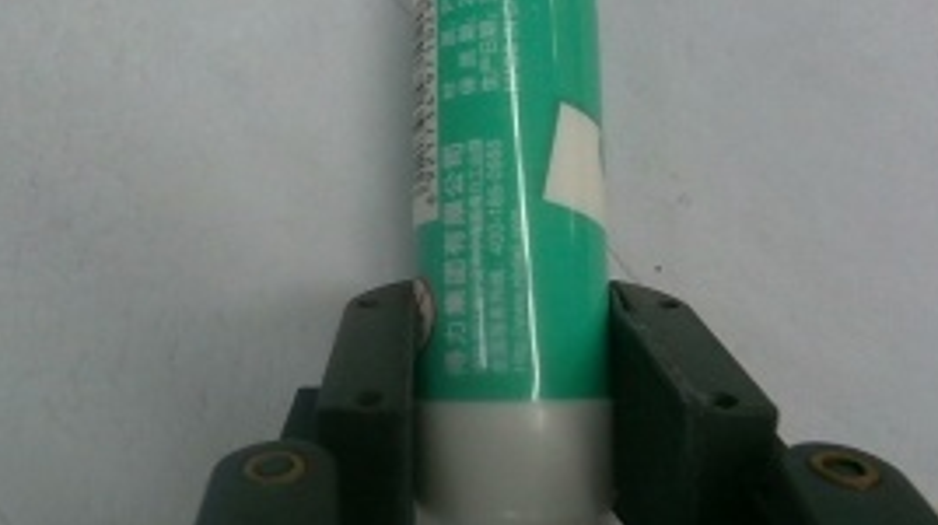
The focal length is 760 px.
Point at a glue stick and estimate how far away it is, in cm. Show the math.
Position in the image: (509, 162)
Opposite edges: (422, 256), (604, 254)
Size in pixels = √((604 − 422)² + (256 − 254)²) = 182 px
Physical size ≈ 2.0 cm
Depth = focal length × physical size ÷ size in pixels = 760 × 2.0 ÷ 182 = 8.4 cm
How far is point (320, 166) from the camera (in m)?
0.11
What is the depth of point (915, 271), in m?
0.12
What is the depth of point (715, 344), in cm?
8.0
